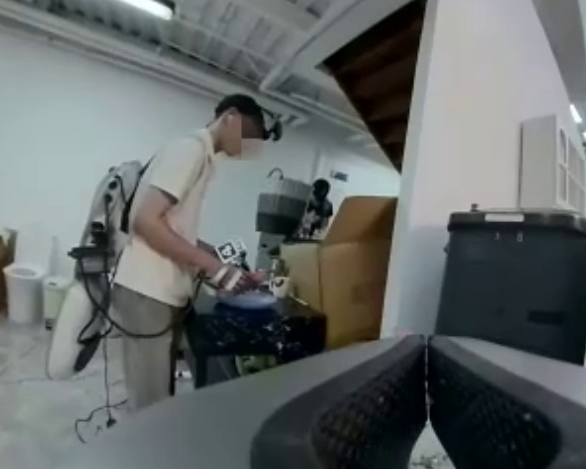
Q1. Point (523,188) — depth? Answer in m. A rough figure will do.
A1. 1.53 m

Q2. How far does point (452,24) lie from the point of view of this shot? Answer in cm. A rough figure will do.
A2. 122 cm

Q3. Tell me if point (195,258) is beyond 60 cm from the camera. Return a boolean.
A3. True

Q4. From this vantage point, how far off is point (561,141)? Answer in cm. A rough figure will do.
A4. 136 cm

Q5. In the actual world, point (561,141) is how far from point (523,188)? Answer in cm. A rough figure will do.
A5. 45 cm

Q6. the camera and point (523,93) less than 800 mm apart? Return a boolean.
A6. False

